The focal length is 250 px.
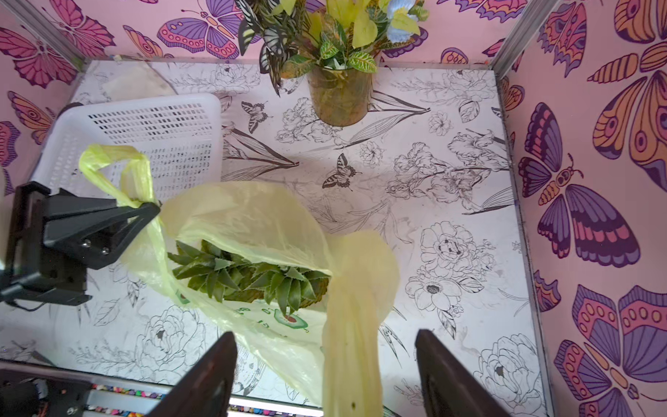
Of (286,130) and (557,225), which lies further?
(286,130)

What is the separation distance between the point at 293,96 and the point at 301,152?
0.156 meters

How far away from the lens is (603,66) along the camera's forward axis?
391 millimetres

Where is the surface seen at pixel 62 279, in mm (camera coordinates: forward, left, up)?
(200, 227, -56)

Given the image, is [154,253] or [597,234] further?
[597,234]

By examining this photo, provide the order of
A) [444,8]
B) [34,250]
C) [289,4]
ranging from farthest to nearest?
[444,8] → [289,4] → [34,250]

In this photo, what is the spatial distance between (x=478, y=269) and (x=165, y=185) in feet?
2.239

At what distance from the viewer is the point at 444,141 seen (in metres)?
0.567

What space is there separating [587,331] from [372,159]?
44.5 cm

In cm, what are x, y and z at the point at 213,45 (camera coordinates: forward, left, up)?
(65.8, 33.0, 41.6)

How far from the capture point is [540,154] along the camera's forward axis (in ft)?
1.670

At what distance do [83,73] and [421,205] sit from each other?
984mm

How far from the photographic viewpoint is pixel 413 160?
1.822ft

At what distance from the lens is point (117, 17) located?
2.001 feet

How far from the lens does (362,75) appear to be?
0.457 metres

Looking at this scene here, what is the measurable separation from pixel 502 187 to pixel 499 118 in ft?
0.536

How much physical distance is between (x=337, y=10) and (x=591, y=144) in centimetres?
46.0

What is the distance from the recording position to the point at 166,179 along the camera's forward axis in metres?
0.558

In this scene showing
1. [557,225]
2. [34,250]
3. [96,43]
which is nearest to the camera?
[34,250]

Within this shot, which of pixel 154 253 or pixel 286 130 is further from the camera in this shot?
pixel 286 130

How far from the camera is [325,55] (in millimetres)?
400

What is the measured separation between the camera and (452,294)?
18.50 inches

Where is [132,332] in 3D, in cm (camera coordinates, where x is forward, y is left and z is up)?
(46.6, 38.7, -22.3)
